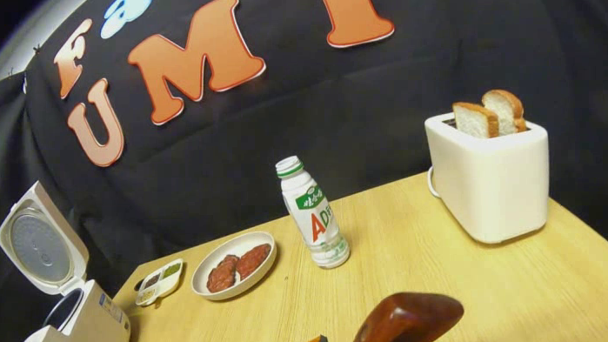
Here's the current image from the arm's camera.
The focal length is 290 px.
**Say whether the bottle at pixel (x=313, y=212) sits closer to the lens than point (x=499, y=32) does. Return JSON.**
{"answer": true}

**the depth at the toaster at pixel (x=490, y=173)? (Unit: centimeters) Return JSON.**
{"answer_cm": 26.7}

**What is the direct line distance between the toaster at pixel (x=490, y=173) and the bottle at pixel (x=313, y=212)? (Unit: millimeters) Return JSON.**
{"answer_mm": 245}

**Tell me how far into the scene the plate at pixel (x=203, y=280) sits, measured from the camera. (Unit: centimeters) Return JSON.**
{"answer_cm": 53.5}

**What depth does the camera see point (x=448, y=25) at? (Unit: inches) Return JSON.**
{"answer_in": 21.6}

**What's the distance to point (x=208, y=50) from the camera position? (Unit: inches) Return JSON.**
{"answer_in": 25.6}

